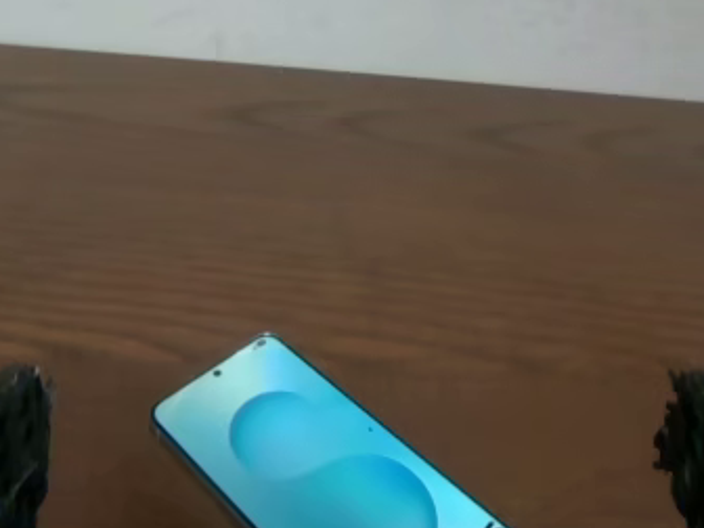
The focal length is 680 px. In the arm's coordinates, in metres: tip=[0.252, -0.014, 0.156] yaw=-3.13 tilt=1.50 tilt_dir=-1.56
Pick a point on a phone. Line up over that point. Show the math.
Phone: pixel (311, 470)
Where the gripper would land: below the image
Offset right in the image ~ 0.003 m
Offset up in the image ~ 0.102 m
Image right, in the arm's axes = (cos(yaw), sin(yaw)) = (cos(-3.13), sin(-3.13)) = (-1.000, -0.012)
Image up, in the arm's axes = (-sin(yaw), cos(yaw)) = (0.012, -1.000)
Move = offset right * image right + offset up * image up = 0.003 * (-1.000, -0.012) + 0.102 * (0.012, -1.000) = (-0.002, -0.102) m
Goal = tip + move = (0.252, -0.014) + (-0.002, -0.102) = (0.250, -0.116) m
Distance to move = sqrt((-0.002)**2 + (-0.102)**2) = 0.102 m
Lined up before the move (within 0.02 m)? 0.102 >= 0.02, so no
